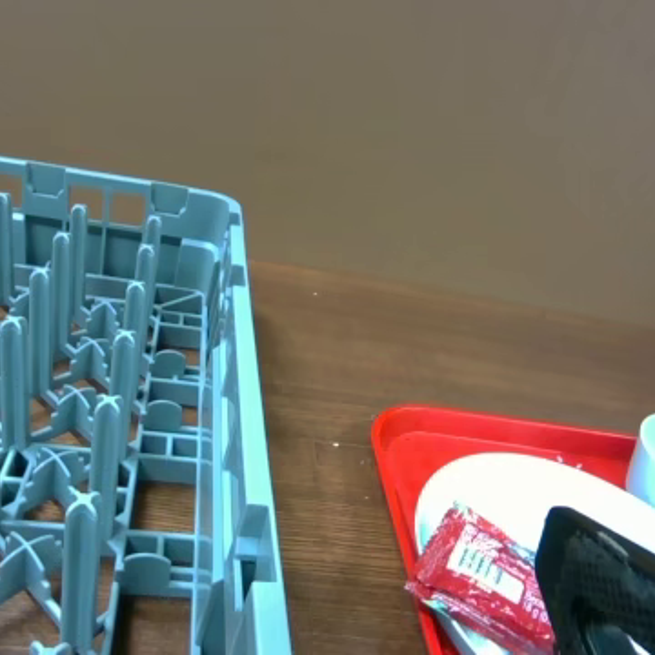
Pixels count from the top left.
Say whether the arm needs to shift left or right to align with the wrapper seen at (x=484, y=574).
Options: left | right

right

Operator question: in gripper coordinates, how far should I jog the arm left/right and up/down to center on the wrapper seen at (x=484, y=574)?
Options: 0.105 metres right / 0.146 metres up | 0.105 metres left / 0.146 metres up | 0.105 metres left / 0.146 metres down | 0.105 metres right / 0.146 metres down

0.105 metres right / 0.146 metres down

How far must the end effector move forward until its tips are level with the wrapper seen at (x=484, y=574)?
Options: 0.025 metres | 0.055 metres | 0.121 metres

0.121 metres

